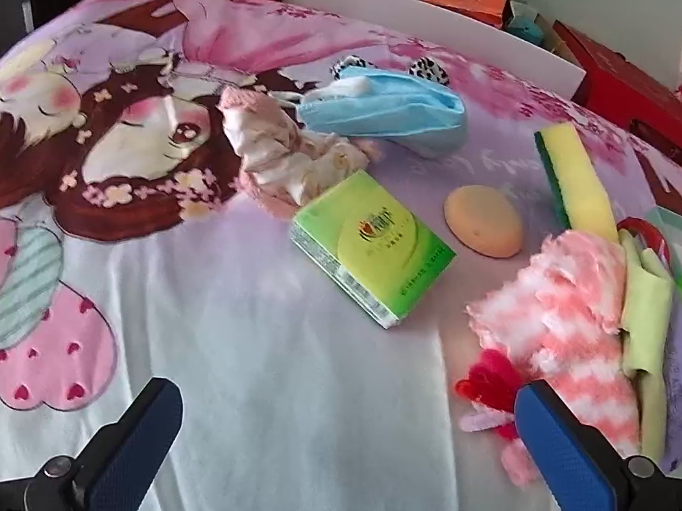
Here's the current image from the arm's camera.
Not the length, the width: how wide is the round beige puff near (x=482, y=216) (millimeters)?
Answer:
51 millimeters
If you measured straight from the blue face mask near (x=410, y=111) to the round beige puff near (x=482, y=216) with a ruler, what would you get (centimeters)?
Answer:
7.1 centimeters
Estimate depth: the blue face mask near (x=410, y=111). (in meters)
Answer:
0.195 meters
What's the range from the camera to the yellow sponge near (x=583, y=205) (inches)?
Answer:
6.9 inches
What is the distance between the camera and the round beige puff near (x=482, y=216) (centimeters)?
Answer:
21.5 centimeters
